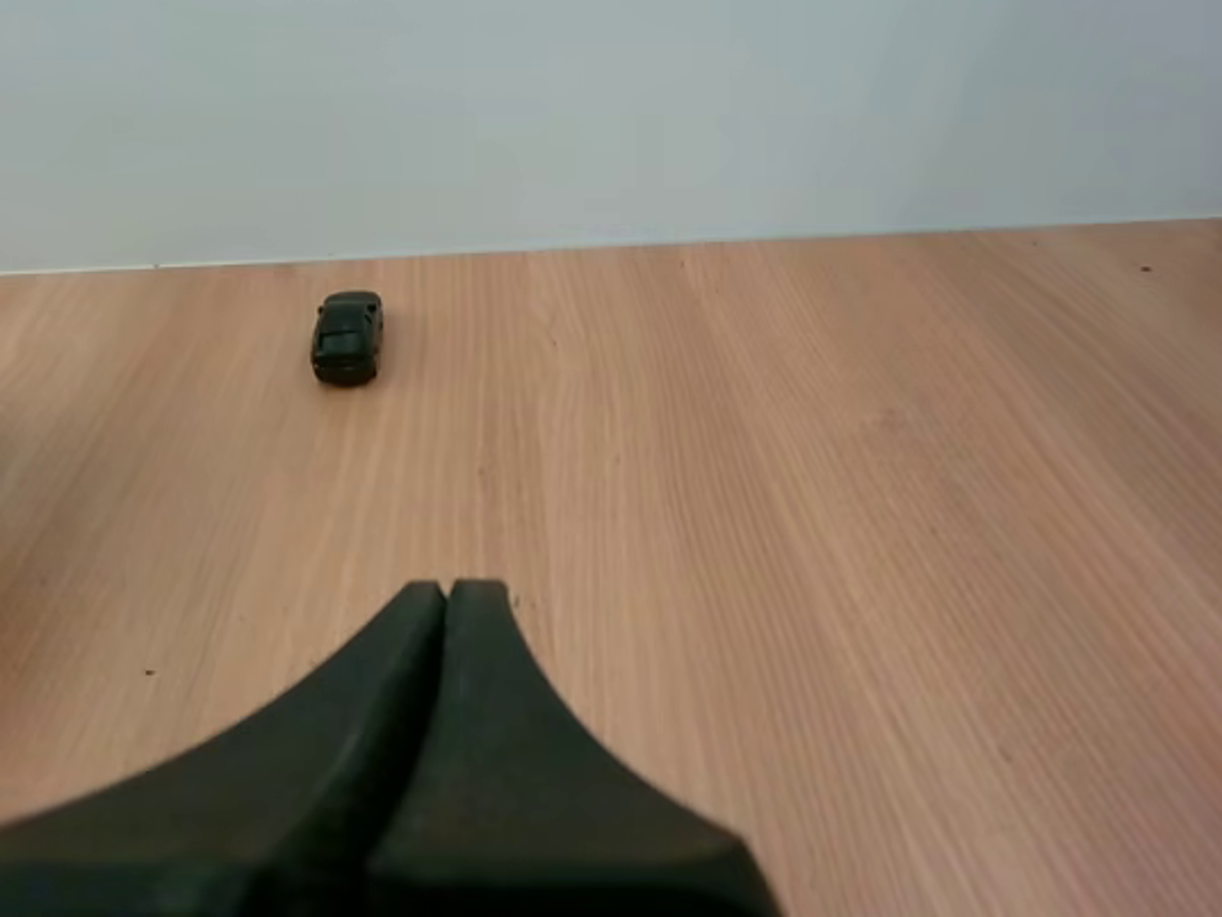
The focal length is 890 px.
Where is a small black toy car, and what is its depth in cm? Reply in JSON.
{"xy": [352, 318], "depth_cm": 39.2}
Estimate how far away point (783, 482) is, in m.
0.329
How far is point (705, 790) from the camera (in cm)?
23.0
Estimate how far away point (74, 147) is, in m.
0.440
